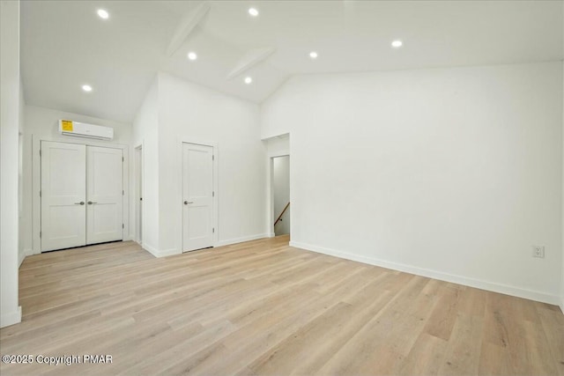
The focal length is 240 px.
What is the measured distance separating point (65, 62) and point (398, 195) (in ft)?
17.7

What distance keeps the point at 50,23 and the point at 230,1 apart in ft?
7.59

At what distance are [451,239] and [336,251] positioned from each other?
1728 mm

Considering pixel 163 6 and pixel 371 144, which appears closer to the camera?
pixel 163 6

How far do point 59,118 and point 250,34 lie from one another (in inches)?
165

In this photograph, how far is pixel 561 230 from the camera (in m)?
2.49

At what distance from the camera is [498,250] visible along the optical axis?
9.18 ft

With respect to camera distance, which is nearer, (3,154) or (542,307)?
(3,154)

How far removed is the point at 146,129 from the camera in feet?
15.2

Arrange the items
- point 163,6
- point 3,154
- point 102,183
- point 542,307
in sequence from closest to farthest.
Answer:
1. point 3,154
2. point 542,307
3. point 163,6
4. point 102,183

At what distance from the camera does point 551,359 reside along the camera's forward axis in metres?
1.69

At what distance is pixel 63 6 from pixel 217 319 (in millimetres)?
3921

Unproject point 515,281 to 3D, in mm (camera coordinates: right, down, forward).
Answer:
(2660, 1066, 2707)

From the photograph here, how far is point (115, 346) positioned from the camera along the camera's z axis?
1779 mm

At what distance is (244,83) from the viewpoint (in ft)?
15.8

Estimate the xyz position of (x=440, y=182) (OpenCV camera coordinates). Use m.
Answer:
(2.11, -0.07, 3.16)

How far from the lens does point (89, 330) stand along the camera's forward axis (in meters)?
1.99

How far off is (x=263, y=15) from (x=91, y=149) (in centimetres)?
450

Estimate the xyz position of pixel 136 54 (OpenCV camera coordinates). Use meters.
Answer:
(-2.27, -2.08, 3.69)

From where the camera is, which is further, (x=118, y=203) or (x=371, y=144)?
(x=118, y=203)

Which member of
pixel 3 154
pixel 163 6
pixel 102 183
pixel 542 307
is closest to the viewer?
pixel 3 154

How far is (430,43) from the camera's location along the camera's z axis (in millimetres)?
2723

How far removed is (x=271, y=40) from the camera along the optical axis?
11.3 ft
